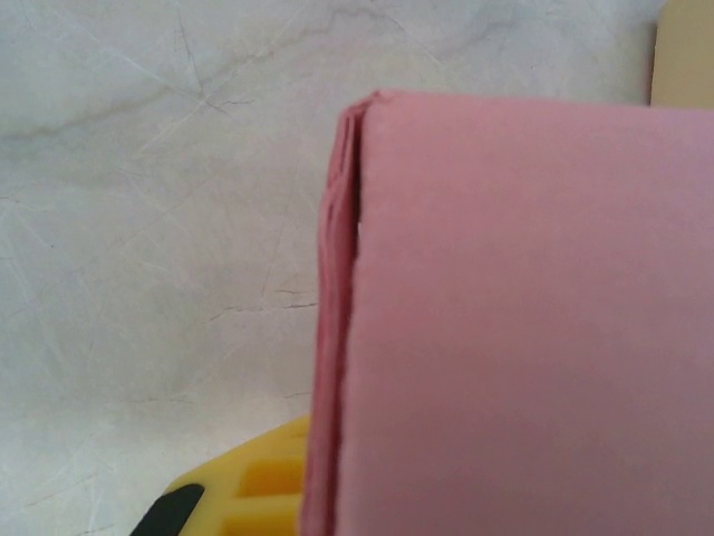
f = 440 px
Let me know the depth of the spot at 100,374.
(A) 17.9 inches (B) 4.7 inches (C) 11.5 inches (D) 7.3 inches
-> B
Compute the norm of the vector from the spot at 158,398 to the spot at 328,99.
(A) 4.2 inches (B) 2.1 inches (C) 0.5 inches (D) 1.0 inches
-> A
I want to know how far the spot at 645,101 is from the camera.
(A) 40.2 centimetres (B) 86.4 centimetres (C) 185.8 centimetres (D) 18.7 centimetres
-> D
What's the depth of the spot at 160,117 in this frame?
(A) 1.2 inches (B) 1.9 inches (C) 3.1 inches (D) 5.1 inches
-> D
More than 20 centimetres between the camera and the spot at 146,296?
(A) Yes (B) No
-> B
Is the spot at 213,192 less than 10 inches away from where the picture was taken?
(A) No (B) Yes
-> B
